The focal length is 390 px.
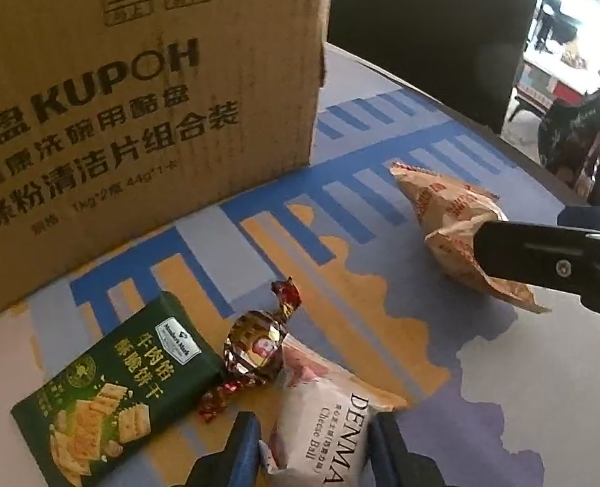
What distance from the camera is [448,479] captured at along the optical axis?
0.12 metres

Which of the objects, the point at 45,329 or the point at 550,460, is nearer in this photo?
the point at 550,460

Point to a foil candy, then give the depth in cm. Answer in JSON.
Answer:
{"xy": [256, 346], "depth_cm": 13.4}

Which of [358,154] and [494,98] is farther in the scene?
[494,98]

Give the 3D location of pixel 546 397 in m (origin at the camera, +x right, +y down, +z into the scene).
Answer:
(0.108, 0.062, 0.136)

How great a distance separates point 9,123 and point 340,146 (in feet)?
0.61

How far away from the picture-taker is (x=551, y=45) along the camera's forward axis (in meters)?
2.92

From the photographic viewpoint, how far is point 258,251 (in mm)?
184

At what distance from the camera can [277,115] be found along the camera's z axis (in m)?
0.18

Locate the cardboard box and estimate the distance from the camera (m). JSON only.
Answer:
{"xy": [64, 113], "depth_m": 0.122}

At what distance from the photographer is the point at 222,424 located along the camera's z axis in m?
0.13

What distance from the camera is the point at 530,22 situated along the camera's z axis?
46.4cm

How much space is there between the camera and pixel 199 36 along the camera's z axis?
0.13 m

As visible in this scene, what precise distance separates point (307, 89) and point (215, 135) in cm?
4.9

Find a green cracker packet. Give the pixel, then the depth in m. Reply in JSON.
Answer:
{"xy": [115, 395], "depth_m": 0.124}

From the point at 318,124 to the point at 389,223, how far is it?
0.333 feet

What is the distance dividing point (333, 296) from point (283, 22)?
0.12m

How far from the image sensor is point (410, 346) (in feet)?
0.50

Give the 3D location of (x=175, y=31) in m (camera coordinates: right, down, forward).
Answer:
(-0.045, -0.081, 0.126)

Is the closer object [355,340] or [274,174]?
[355,340]
